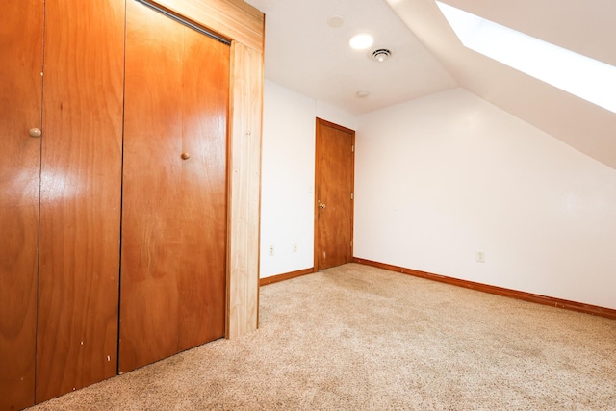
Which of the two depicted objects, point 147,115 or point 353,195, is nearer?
point 147,115

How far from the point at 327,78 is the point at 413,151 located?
148 cm

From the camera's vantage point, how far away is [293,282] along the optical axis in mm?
2910

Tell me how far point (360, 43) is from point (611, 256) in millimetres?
2813

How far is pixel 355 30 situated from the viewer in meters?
1.97

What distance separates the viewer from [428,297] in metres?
2.47

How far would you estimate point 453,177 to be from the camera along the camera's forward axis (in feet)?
9.66

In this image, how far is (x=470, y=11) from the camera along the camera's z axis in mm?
1396

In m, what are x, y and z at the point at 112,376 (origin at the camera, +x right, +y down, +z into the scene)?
(-1.00, 0.87, 1.25)

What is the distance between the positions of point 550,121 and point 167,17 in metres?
2.99

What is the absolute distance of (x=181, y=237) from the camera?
4.78 feet

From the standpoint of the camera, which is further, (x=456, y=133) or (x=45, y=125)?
(x=456, y=133)

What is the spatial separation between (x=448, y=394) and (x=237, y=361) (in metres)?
1.10

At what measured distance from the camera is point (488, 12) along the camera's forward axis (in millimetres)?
1308

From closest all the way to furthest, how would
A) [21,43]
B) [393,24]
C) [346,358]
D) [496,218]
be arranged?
[21,43], [346,358], [393,24], [496,218]

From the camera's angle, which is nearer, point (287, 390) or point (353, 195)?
point (287, 390)

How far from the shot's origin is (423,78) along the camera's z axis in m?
2.71

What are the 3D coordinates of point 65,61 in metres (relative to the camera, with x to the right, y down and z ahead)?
(-1.10, -0.65, 1.11)

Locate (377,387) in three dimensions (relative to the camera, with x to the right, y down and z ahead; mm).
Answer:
(345, 899, 1214)

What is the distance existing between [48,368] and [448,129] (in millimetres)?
3810

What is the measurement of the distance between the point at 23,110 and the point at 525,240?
3744 millimetres

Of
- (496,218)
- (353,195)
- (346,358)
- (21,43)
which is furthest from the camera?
(353,195)

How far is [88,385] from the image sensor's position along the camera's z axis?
3.88 ft
